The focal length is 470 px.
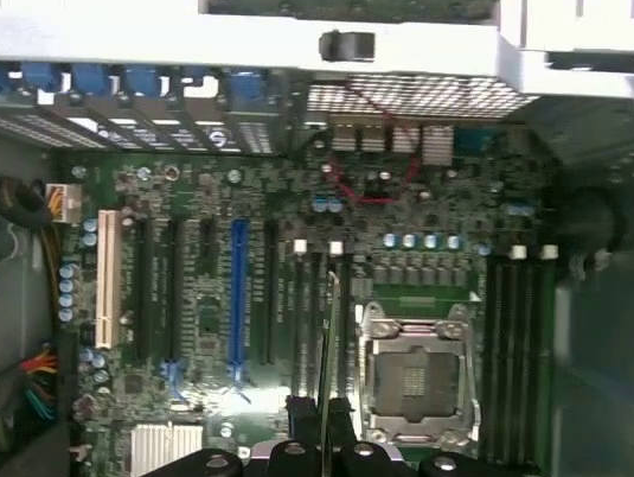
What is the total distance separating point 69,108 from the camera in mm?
195

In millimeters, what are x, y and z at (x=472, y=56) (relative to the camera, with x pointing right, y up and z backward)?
(51, 60, -155)

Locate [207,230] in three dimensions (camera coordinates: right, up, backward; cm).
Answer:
(-7.0, 0.5, -29.6)

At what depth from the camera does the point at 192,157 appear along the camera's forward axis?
29.9 centimetres

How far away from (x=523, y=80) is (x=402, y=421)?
22.1 centimetres

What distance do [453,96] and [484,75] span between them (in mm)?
78

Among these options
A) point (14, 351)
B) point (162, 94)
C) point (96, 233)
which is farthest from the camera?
point (96, 233)

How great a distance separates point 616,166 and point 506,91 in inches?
3.05

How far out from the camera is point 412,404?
305mm

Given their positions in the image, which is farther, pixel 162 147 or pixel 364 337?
pixel 364 337

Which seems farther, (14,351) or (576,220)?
(576,220)

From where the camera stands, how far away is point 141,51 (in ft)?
0.487

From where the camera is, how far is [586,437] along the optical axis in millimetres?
280

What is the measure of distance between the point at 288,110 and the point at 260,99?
0.067m

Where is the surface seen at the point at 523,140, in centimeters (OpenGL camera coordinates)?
(12.4, 5.9, -28.5)

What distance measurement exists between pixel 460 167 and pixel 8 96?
0.830 ft

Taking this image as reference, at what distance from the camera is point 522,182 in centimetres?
31.2

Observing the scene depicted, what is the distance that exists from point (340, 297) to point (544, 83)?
0.175m

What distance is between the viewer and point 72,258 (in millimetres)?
293

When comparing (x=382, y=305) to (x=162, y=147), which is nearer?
(x=162, y=147)

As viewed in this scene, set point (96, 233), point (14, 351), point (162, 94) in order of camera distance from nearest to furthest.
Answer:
point (162, 94), point (14, 351), point (96, 233)

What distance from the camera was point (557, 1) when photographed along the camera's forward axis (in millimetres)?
329

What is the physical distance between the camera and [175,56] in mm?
149
